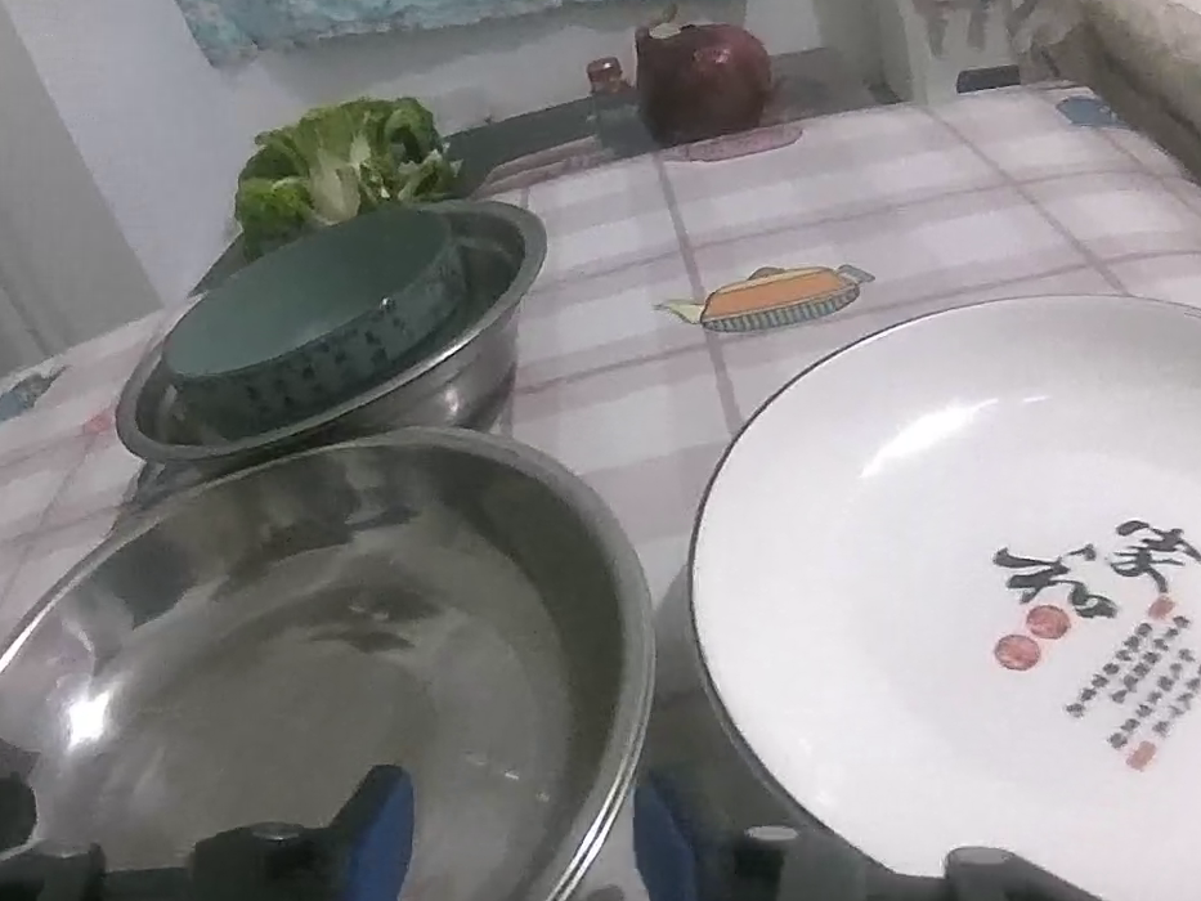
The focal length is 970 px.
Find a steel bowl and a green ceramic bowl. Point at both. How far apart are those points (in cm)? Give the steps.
Steel bowl: at (437, 605), depth ≈ 23.4 cm
Green ceramic bowl: at (336, 309), depth ≈ 31.2 cm
Gap across the image ≈ 10.4 cm
Depth gap = 31.2 − 23.4 = 7.8 cm
Total distance = √(gap across the image² + depth gap²) = √(10.4² + 7.8²) = 13.0 cm
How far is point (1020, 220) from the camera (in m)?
0.326
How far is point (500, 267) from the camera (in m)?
0.328
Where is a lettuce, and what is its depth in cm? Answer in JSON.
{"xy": [350, 157], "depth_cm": 64.6}
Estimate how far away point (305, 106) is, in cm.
197.3
